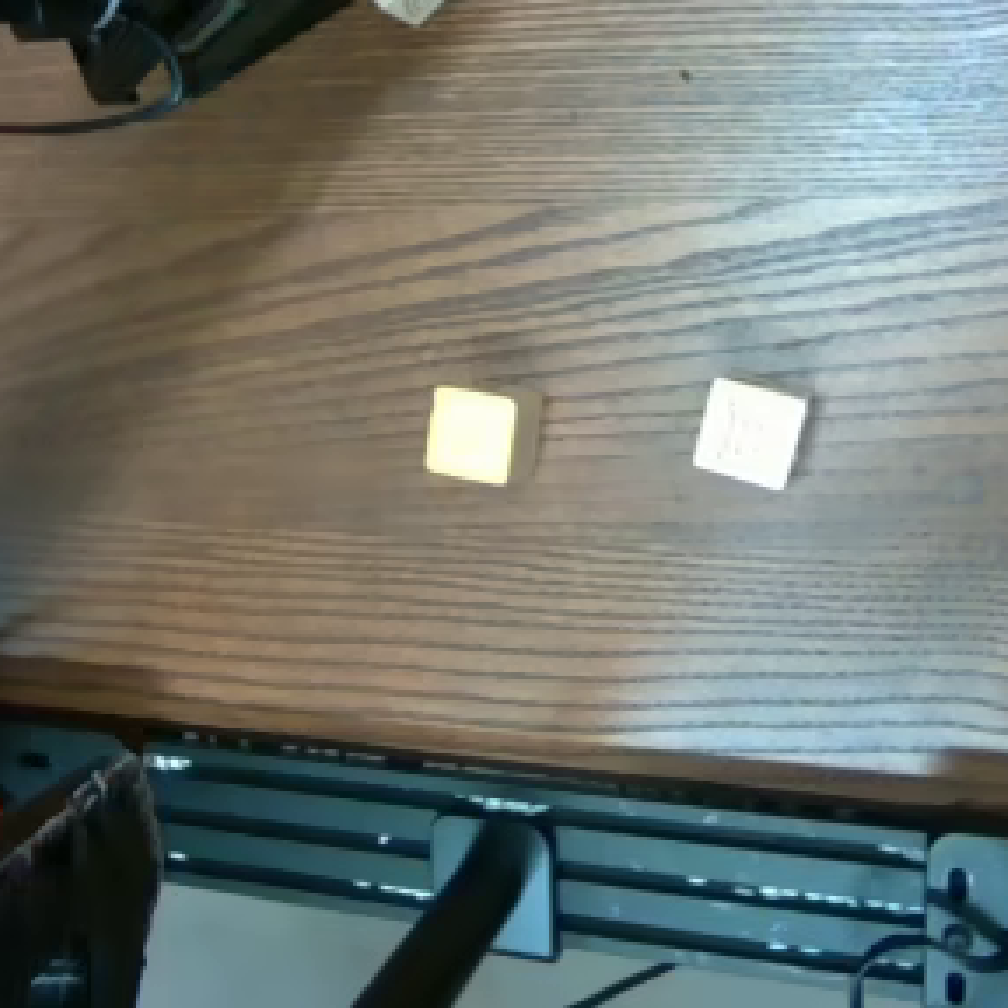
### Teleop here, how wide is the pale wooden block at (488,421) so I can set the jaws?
0.037 meters

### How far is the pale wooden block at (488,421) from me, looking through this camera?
0.385 meters

